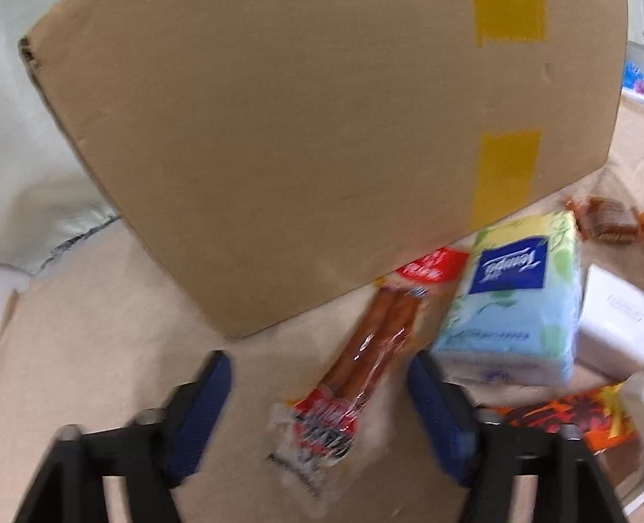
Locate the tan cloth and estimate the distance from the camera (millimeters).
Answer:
[64, 374], 179 millimeters

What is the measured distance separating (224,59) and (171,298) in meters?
0.178

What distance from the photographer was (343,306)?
0.541 ft

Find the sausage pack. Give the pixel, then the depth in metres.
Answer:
[359, 364], 0.133 metres

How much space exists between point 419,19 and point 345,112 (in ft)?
0.148

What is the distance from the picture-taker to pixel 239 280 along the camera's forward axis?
13.5 centimetres

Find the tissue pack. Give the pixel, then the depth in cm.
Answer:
(514,314), 9.5 cm

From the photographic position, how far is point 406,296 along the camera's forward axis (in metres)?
0.153

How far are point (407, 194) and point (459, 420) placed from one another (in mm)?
96

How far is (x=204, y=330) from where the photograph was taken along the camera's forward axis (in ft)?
0.583

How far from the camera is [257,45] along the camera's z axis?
7.3 cm

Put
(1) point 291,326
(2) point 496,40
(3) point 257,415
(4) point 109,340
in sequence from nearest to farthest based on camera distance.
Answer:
(2) point 496,40 < (3) point 257,415 < (1) point 291,326 < (4) point 109,340

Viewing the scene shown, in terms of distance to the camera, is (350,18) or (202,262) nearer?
(350,18)

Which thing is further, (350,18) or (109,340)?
(109,340)

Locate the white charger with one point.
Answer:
(619, 329)

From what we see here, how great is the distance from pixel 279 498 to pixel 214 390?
62mm

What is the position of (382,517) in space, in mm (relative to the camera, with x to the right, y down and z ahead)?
(25, 102, 89)

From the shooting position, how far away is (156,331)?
0.187 metres

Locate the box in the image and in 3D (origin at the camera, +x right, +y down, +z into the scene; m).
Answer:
(304, 124), at (-0.006, -0.046, 0.096)

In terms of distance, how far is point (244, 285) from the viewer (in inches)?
5.43

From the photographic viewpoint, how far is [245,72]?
0.255 feet

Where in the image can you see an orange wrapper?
(559, 418)

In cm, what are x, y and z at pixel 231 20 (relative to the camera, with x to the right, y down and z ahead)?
(-2.6, -7.0, 6.5)
